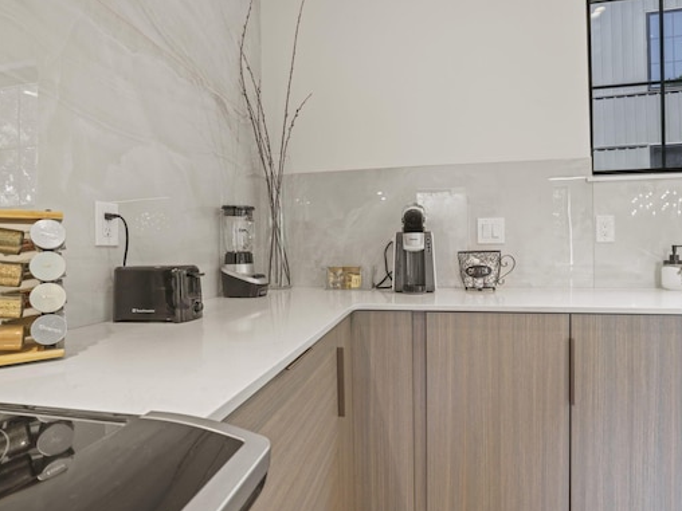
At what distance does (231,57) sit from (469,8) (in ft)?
3.60

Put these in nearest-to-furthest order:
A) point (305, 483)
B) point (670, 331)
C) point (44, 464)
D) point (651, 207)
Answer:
point (44, 464) → point (305, 483) → point (670, 331) → point (651, 207)

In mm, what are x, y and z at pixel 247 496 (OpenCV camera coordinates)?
(-81, 210, 394)

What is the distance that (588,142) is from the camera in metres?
1.98

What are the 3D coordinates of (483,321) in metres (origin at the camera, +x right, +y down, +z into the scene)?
(0.48, 0.22, 1.52)

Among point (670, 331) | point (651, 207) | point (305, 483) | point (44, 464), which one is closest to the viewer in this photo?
point (44, 464)

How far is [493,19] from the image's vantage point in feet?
6.75

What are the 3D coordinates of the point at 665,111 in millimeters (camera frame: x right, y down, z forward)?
(1437, -637, 2035)

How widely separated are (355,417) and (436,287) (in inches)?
29.3

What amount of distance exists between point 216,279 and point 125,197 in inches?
24.6

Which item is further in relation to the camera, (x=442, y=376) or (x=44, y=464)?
(x=442, y=376)

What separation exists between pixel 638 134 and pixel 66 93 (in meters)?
2.22

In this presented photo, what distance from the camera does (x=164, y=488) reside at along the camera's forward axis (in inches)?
14.3

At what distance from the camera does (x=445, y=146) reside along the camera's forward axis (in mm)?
2104

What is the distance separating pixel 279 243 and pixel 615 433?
1.56 metres

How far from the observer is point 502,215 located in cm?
204

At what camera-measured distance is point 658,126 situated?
6.69 feet

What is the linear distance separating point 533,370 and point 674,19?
1.76 m

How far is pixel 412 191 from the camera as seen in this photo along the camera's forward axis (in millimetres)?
2125

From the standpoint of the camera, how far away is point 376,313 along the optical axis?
1.62 meters

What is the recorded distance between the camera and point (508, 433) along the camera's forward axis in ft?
4.97

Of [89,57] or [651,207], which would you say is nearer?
[89,57]

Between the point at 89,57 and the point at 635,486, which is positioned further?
the point at 635,486
